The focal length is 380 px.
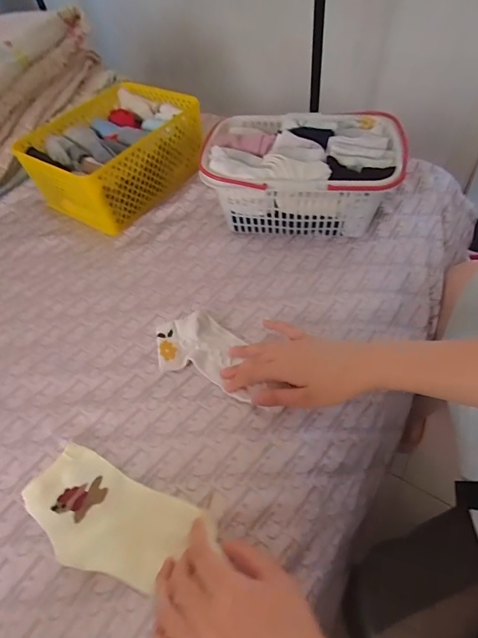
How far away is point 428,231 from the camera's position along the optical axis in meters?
0.574

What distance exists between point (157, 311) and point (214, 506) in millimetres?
261

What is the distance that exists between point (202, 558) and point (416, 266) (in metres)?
0.463

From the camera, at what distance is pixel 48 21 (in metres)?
0.761

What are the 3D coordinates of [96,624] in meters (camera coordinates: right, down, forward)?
(-0.120, 0.258, 0.326)

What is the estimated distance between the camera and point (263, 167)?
0.509m

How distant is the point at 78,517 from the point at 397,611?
1.653 ft

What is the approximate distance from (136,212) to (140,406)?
1.159 ft

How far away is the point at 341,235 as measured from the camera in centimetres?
57.5

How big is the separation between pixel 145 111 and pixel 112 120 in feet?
0.209

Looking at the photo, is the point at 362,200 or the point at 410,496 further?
the point at 410,496

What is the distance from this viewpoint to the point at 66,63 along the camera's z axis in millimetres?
797

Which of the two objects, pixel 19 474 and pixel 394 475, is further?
pixel 394 475

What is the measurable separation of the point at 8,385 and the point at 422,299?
0.563m

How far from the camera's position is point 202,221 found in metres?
0.619

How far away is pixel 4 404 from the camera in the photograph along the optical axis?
46.1cm

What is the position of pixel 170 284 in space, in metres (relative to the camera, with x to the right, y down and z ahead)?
(-0.099, -0.051, 0.553)

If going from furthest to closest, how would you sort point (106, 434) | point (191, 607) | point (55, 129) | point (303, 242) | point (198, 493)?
point (55, 129)
point (303, 242)
point (106, 434)
point (198, 493)
point (191, 607)

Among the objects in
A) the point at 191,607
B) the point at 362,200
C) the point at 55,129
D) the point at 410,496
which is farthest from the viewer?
the point at 410,496

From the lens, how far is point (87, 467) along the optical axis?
1.307 feet

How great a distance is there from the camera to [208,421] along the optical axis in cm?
42.7

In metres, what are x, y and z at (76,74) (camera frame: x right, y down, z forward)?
(-0.360, -0.542, 0.835)

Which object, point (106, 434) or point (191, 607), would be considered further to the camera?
point (106, 434)
